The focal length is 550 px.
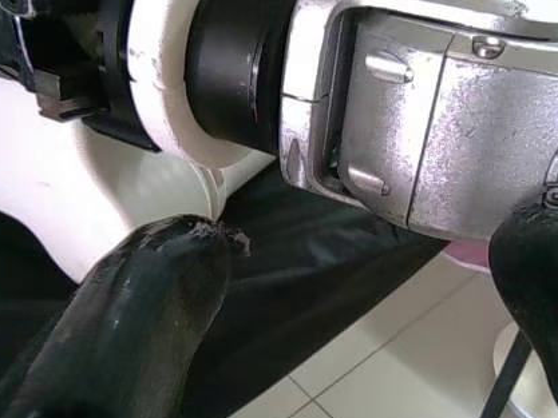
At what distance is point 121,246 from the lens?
0.08 meters

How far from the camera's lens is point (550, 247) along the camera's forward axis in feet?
0.26

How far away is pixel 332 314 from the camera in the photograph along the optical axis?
0.787 ft

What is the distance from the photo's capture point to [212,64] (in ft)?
0.37

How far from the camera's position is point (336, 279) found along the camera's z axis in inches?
9.48

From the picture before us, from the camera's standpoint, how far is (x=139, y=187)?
21.2 centimetres

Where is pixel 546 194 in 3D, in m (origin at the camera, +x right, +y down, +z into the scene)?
(0.050, -0.003, 0.099)

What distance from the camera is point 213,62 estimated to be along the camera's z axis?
0.11 metres

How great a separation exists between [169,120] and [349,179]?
0.04 metres

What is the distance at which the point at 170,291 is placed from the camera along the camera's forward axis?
2.94 inches

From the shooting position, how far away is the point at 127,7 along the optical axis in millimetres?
111

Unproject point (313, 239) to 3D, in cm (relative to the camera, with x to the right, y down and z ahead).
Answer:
(1.6, 1.4, 24.8)

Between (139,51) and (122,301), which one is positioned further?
(139,51)

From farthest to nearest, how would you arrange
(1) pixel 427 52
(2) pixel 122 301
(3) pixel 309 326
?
1. (3) pixel 309 326
2. (1) pixel 427 52
3. (2) pixel 122 301

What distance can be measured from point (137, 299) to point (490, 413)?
885 millimetres

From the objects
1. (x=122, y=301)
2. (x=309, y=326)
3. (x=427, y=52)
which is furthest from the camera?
(x=309, y=326)

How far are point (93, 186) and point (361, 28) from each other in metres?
0.12

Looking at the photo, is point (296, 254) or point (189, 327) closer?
point (189, 327)

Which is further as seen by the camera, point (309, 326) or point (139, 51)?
point (309, 326)

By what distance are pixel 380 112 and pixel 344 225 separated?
6.01 inches

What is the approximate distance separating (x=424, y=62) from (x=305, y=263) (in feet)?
0.47

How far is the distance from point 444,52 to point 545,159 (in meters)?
0.03

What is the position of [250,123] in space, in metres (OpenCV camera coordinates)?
(-0.006, -0.018, 0.116)
